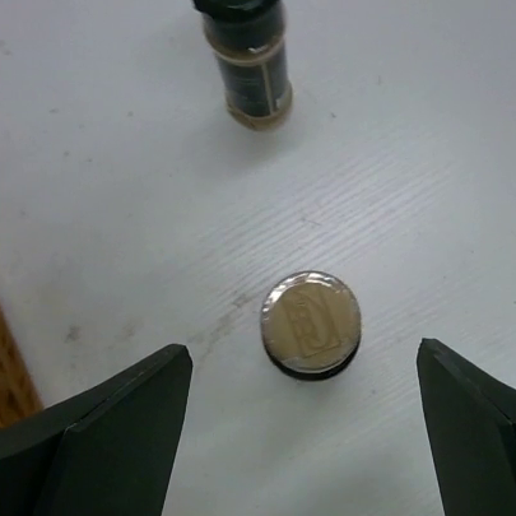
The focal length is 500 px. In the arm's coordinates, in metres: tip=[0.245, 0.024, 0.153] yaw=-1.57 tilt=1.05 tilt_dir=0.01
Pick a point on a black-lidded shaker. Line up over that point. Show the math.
Black-lidded shaker: pixel (242, 9)
Going straight down, the gripper lands at: (302, 353)
Gap right in the picture ≈ -0.026 m
Gap up in the picture ≈ 0.143 m
Picture right, in the arm's axes = (cos(yaw), sin(yaw)) = (cos(-1.57), sin(-1.57)) = (0.001, -1.000)
Picture up, in the arm's axes = (-sin(yaw), cos(yaw)) = (1.000, 0.001)
Move = gap right * picture right + gap up * picture up = -0.026 * (0.001, -1.000) + 0.143 * (1.000, 0.001) = (0.143, 0.026) m
Goal = tip + move = (0.245, 0.024) + (0.143, 0.026) = (0.388, 0.050) m
Length of the move = sqrt(0.143^2 + 0.026^2) = 0.145 m
Lined up before moving (within 0.02 m)? 0.145 >= 0.02, so no
